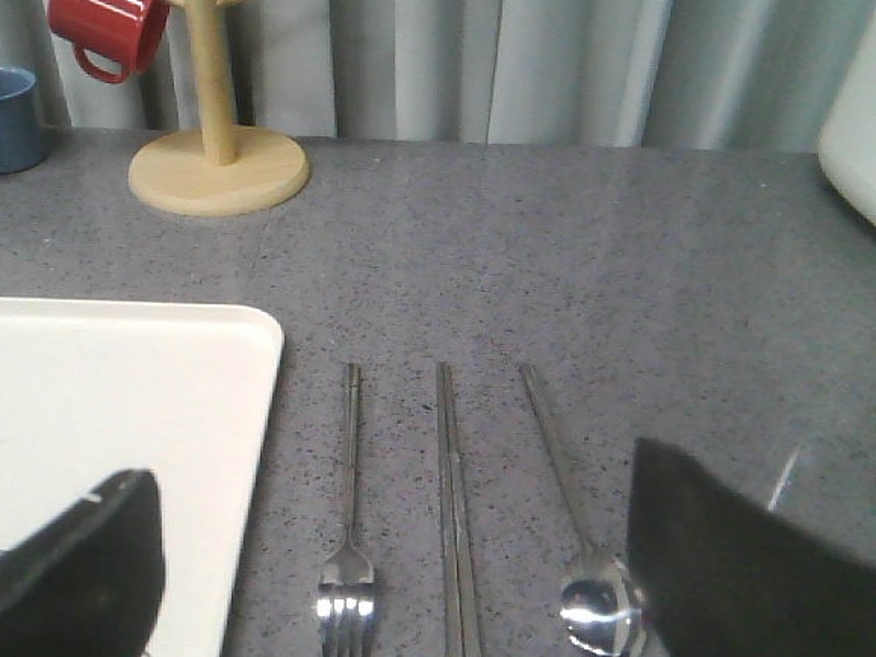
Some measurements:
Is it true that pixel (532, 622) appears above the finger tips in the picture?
No.

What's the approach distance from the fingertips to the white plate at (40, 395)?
That'd be 28 centimeters.

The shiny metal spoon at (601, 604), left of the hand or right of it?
Right, I think.

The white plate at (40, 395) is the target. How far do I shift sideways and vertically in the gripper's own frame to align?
It's 20 centimeters left and 12 centimeters down.

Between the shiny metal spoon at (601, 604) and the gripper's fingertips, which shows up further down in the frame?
The shiny metal spoon at (601, 604) is further down in the frame.

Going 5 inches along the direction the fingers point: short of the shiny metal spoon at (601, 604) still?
Yes.

